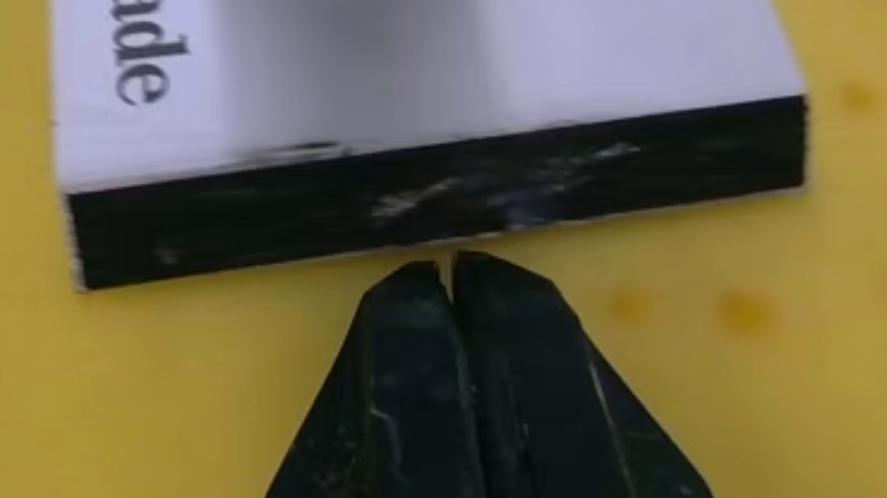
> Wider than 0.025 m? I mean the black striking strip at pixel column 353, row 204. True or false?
False
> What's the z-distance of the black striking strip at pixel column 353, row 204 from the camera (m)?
~0.103 m
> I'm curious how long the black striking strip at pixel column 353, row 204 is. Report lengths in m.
~0.084 m
